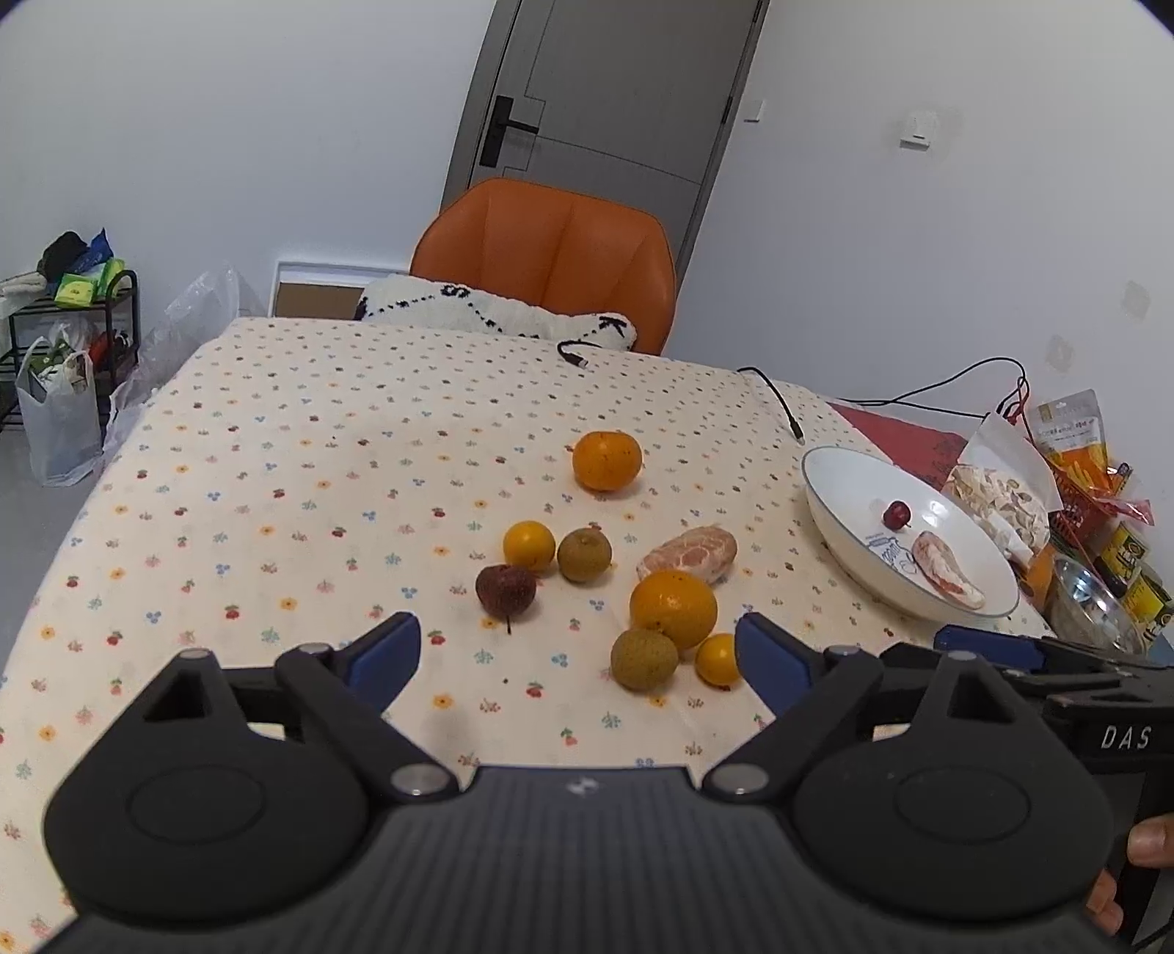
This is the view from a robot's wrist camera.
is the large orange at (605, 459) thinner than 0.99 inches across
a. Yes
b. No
b.
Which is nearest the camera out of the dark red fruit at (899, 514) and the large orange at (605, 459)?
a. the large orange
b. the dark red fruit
a.
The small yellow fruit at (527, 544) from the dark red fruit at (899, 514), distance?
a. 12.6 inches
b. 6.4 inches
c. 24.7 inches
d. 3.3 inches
a.
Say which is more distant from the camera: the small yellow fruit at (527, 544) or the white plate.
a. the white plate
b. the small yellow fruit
a.
